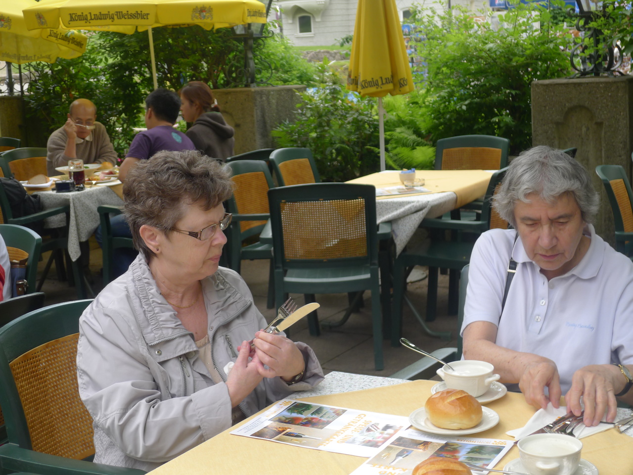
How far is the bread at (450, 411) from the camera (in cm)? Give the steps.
Edge pixels: (424, 408), (481, 408)
Real span: about 10.6 cm
Apparent span = 481 - 424 = 57 px
Focal length: about 1100 px
Depth = focal length * real span / apparent span = 1100 * 10.6 / 57 = 204.6 cm
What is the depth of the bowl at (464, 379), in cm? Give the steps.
Edge pixels: (438, 369), (489, 386)
Real span: about 11.2 cm
Apparent span = sqrt((489 - 438)^2 + (386 - 369)^2) = 54 px
Depth = focal length * real span / apparent span = 1100 * 11.2 / 54 = 228.1 cm
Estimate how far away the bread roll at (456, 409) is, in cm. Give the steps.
Edge pixels: (424, 409), (482, 409)
Real span: about 10.6 cm
Apparent span = 482 - 424 = 58 px
Depth = focal length * real span / apparent span = 1100 * 10.6 / 58 = 201.0 cm
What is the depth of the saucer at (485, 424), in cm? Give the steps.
Edge pixels: (408, 420), (499, 419)
Real span: about 16.9 cm
Apparent span = sqrt((499 - 408)^2 + (420 - 419)^2) = 91 px
Depth = focal length * real span / apparent span = 1100 * 16.9 / 91 = 204.3 cm
